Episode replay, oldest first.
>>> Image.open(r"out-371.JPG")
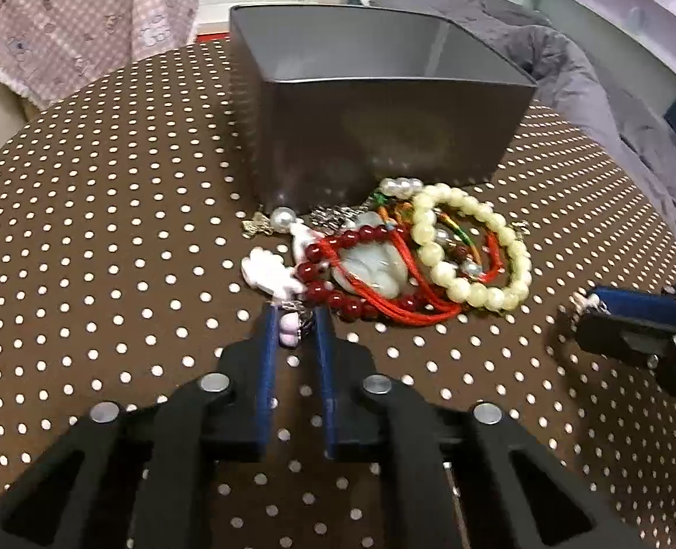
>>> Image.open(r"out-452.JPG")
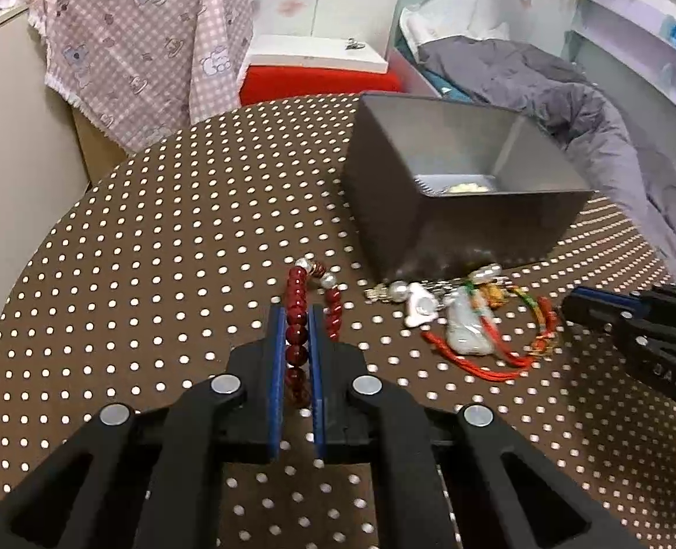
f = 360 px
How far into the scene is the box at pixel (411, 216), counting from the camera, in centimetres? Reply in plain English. Along the camera's viewing axis, the box at pixel (411, 216) is 15.5 cm out.
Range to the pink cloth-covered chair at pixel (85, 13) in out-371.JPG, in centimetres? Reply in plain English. From the look of it, the pink cloth-covered chair at pixel (85, 13) in out-371.JPG is 50.3 cm from the camera.
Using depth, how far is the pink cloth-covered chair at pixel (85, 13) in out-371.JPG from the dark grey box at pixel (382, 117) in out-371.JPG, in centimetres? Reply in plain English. Straight-line distance, the pink cloth-covered chair at pixel (85, 13) in out-371.JPG to the dark grey box at pixel (382, 117) in out-371.JPG: 87.2 cm.
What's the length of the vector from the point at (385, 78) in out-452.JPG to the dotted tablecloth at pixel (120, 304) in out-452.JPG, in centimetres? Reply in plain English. The Euclidean distance from the point at (385, 78) in out-452.JPG to the dotted tablecloth at pixel (120, 304) in out-452.JPG measures 137.7 cm.
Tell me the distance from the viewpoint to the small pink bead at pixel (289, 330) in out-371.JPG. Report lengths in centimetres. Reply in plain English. The estimated depth of the small pink bead at pixel (289, 330) in out-371.JPG from the camera is 12.4 cm.
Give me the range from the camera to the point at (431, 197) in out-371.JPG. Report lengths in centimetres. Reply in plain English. Looking through the camera, the point at (431, 197) in out-371.JPG is about 15.5 cm away.
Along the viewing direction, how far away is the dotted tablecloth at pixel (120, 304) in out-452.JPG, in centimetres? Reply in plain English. Looking through the camera, the dotted tablecloth at pixel (120, 304) in out-452.JPG is about 15.3 cm away.
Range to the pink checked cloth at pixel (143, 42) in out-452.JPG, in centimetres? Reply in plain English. The range from the camera to the pink checked cloth at pixel (143, 42) in out-452.JPG is 63.4 cm.
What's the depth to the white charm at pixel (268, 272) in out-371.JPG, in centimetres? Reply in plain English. The camera sees the white charm at pixel (268, 272) in out-371.JPG at a depth of 13.5 cm.
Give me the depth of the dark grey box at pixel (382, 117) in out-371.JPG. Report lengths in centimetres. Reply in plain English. The camera is separated from the dark grey box at pixel (382, 117) in out-371.JPG by 12.8 cm.
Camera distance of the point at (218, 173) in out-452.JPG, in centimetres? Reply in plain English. From the lens, the point at (218, 173) in out-452.JPG is about 22.2 cm away.
